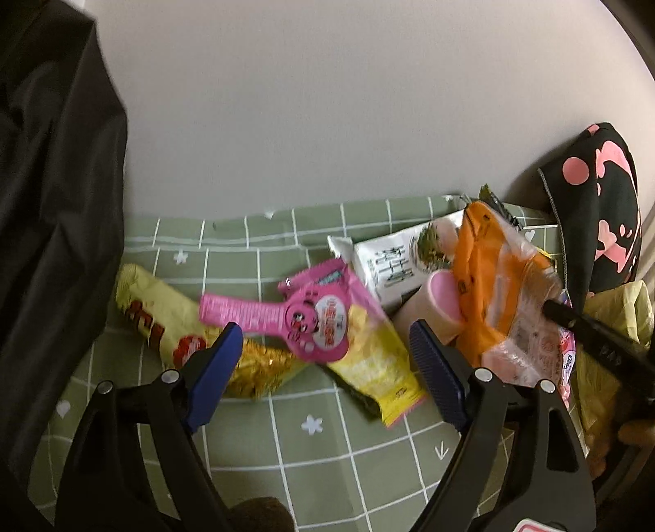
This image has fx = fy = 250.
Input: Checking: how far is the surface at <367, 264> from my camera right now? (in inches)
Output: 7 in
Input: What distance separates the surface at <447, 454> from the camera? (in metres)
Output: 0.13 m
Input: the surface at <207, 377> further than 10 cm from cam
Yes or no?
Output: no
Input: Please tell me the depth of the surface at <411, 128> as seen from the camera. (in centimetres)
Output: 21 cm
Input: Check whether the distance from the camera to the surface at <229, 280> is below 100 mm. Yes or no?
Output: no
